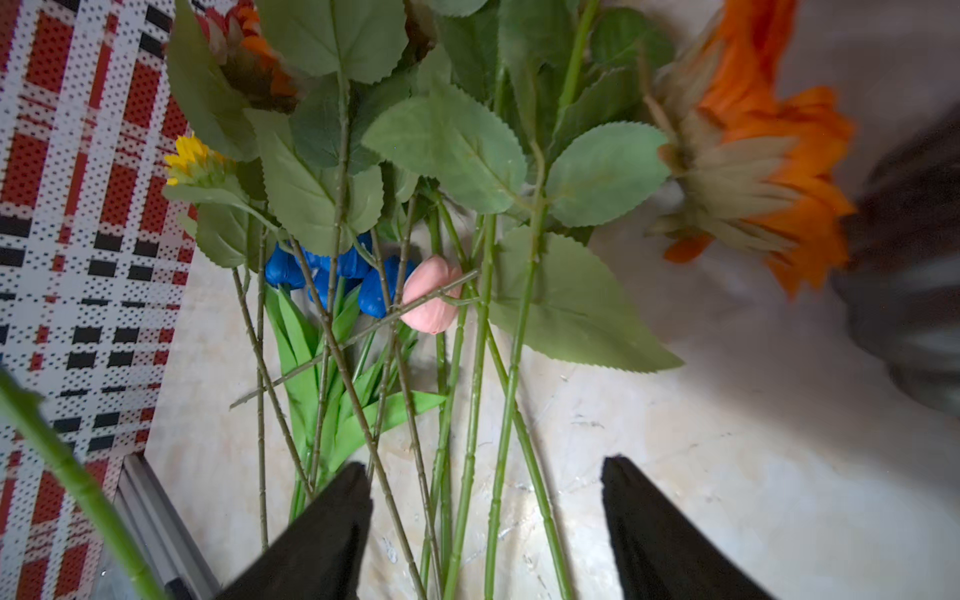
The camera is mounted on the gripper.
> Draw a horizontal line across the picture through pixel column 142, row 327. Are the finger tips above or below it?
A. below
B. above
A
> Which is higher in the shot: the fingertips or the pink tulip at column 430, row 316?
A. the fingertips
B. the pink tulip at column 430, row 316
B
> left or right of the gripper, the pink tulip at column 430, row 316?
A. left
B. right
A
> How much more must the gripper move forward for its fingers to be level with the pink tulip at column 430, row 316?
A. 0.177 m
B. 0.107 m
B
